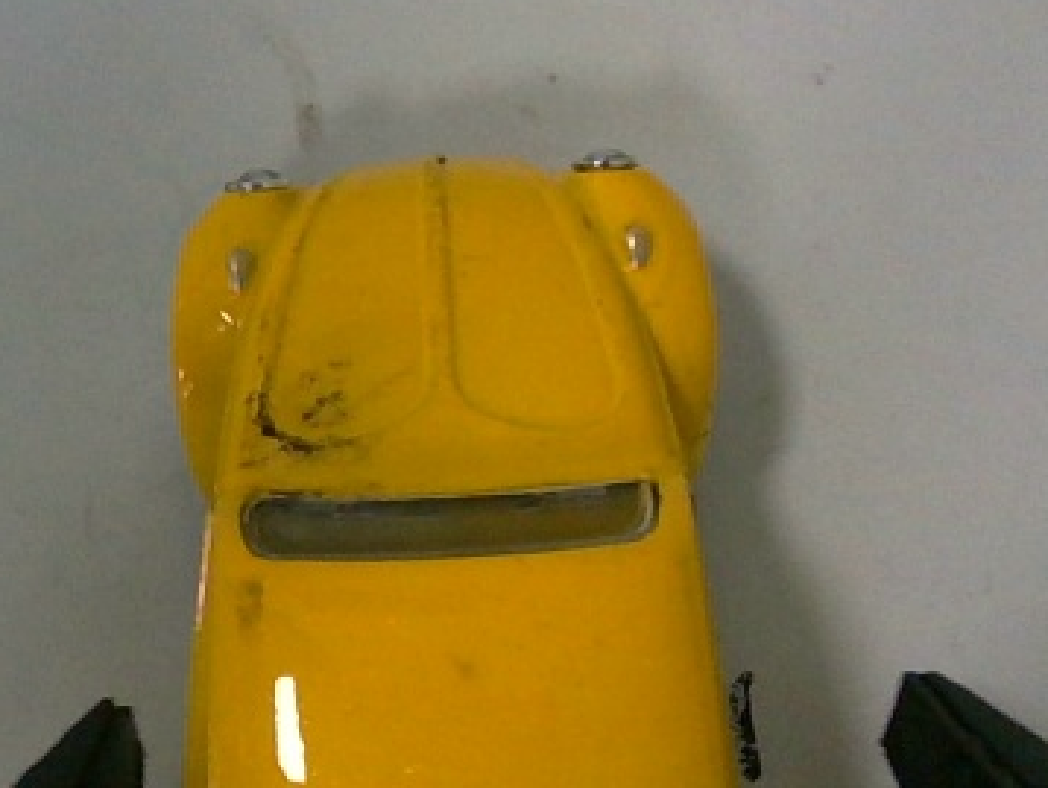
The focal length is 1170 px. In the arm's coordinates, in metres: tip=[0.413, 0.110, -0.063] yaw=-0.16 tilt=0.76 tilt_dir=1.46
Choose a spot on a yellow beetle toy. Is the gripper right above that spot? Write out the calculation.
Yellow beetle toy: pixel (455, 584)
Spot straight below the gripper: (461, 712)
Offset right in the image ~ -0.001 m
Offset up in the image ~ 0.009 m
Image right, in the arm's axes = (cos(yaw), sin(yaw)) = (cos(-0.16), sin(-0.16)) = (0.987, -0.159)
Image up, in the arm's axes = (-sin(yaw), cos(yaw)) = (0.159, 0.987)
Move = offset right * image right + offset up * image up = -0.001 * (0.987, -0.159) + 0.009 * (0.159, 0.987) = (0.000, 0.009) m
New position = tip + move = (0.413, 0.110) + (0.000, 0.009) = (0.413, 0.119) m
Distance to move = sqrt(0.000**2 + 0.009**2) = 0.009 m
Lined up (within 0.02 m)? 0.009 < 0.02, so yes
